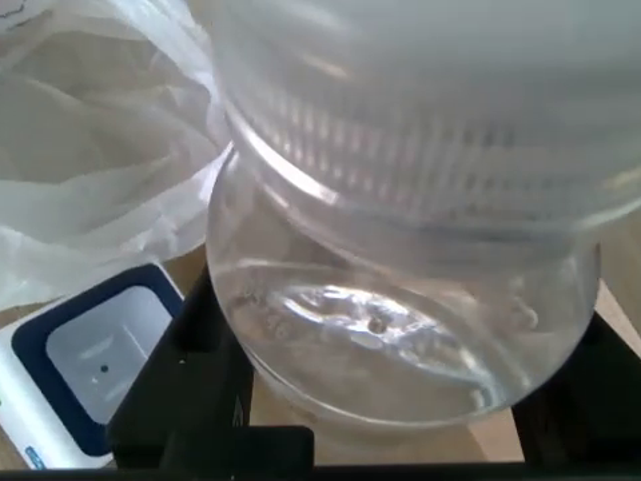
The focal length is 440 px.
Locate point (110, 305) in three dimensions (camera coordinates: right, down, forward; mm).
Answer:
(-126, 39, 262)

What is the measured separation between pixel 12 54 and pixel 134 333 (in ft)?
0.84

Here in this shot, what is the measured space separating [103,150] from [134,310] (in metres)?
0.16

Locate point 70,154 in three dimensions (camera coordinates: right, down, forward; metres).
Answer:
(-0.197, -0.068, 0.342)

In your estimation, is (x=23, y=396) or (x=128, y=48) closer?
(x=23, y=396)

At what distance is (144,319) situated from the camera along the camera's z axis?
0.881 ft

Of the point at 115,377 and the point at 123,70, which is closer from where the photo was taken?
the point at 115,377

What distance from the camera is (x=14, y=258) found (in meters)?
0.20

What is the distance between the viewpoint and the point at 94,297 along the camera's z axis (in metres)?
0.26

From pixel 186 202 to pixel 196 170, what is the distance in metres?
0.03

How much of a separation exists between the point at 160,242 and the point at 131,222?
0.84 inches

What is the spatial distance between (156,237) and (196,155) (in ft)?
0.25

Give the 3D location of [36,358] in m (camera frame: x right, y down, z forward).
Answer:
(-0.152, 0.063, 0.233)

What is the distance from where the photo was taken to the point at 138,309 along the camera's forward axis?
268 millimetres

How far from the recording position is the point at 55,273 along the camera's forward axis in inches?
8.53

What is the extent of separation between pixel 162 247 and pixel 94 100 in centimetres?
16.6

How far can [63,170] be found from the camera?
13.17 inches

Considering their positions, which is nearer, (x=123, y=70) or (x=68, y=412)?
(x=68, y=412)

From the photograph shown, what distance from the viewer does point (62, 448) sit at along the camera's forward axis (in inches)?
8.74

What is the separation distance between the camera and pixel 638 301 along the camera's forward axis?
201 mm

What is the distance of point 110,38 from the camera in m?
0.37
